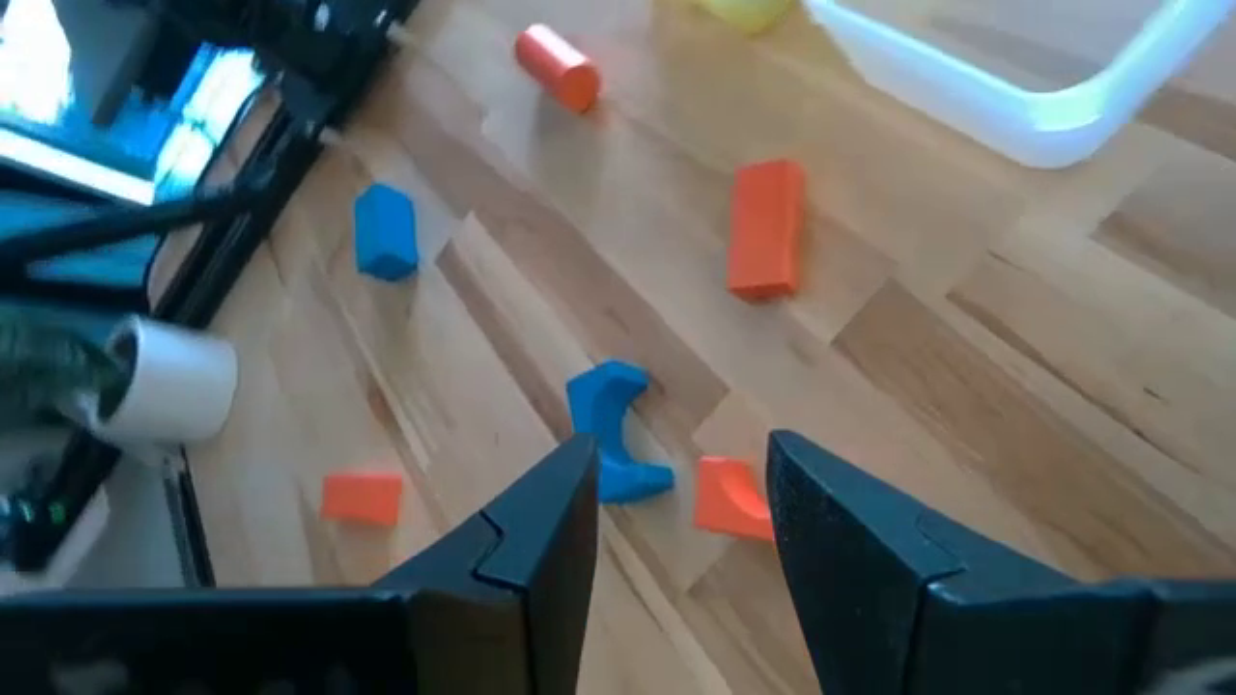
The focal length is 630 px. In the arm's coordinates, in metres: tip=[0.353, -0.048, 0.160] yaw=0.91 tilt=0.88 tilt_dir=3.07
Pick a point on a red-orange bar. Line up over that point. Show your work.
Red-orange bar: at (765, 228)
Going straight down, the gripper lands at: (901, 518)
Error right in the picture ≈ -0.037 m
Error up in the picture ≈ 0.128 m
Picture right, in the arm's axes = (cos(yaw), sin(yaw)) = (cos(0.91), sin(0.91)) = (0.614, 0.790)
Picture up, in the arm's axes = (-sin(yaw), cos(yaw)) = (-0.790, 0.614)
Move = error right * picture right + error up * picture up = -0.037 * (0.614, 0.790) + 0.128 * (-0.790, 0.614) = (-0.124, 0.049) m
New position = tip + move = (0.353, -0.048) + (-0.124, 0.049) = (0.229, 0.001) m
Length of the move = sqrt((-0.124)^2 + 0.049^2) = 0.133 m
Lined up already (within 0.02 m)? 0.133 >= 0.02, so no
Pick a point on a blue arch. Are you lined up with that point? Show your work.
Blue arch: at (618, 435)
Going straight down, the gripper lands at: (901, 518)
Error right in the picture ≈ -0.126 m
Error up in the picture ≈ 0.044 m
Picture right, in the arm's axes = (cos(yaw), sin(yaw)) = (cos(0.91), sin(0.91)) = (0.614, 0.790)
Picture up, in the arm's axes = (-sin(yaw), cos(yaw)) = (-0.790, 0.614)
Move = error right * picture right + error up * picture up = -0.126 * (0.614, 0.790) + 0.044 * (-0.790, 0.614) = (-0.112, -0.073) m
New position = tip + move = (0.353, -0.048) + (-0.112, -0.073) = (0.241, -0.121) m
Length of the move = sqrt((-0.112)^2 + (-0.073)^2) = 0.134 m
Lined up (within 0.02 m)? 0.134 >= 0.02, so no
